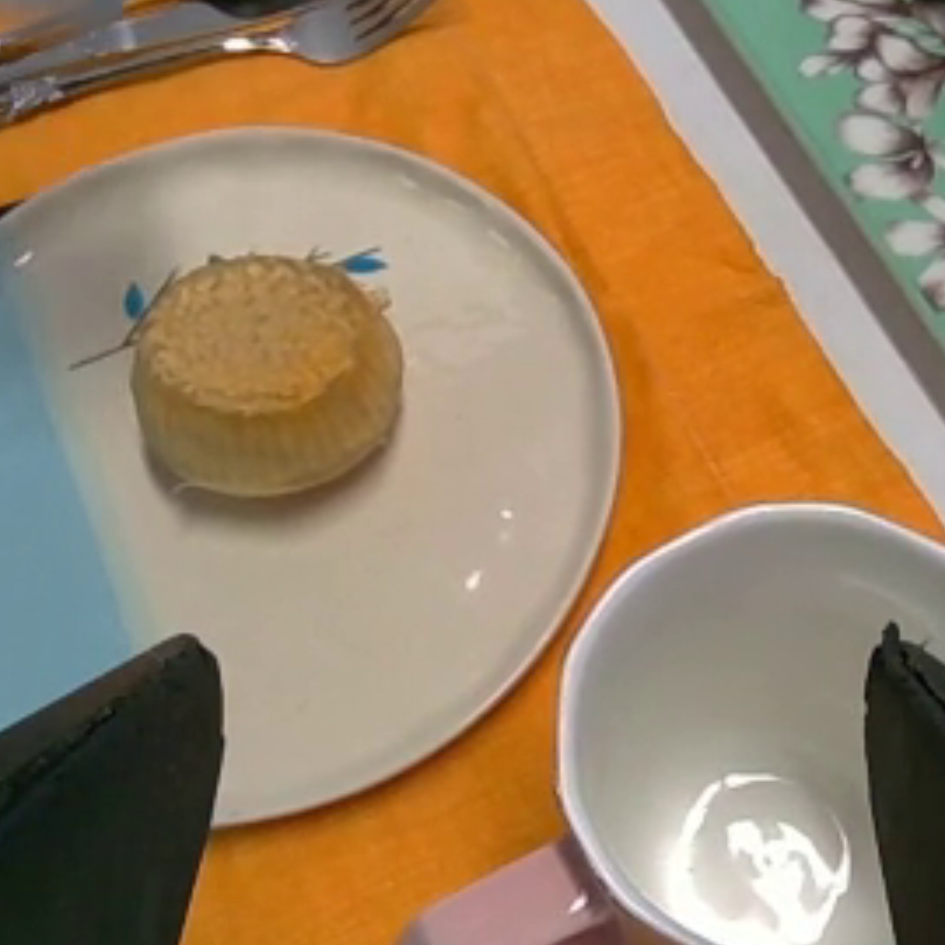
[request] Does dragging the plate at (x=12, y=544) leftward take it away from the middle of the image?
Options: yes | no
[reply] yes
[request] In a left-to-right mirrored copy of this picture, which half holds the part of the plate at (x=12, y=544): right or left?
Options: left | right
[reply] right
